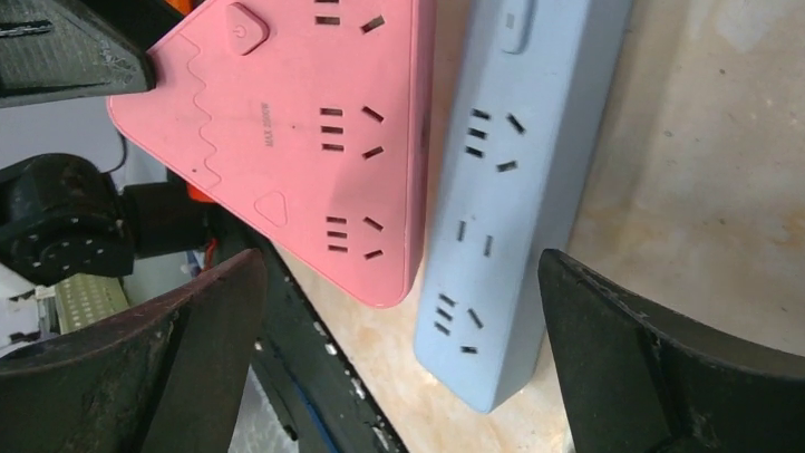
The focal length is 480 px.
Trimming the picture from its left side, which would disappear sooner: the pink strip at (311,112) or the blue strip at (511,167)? the pink strip
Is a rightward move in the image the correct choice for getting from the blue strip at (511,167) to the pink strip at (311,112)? no
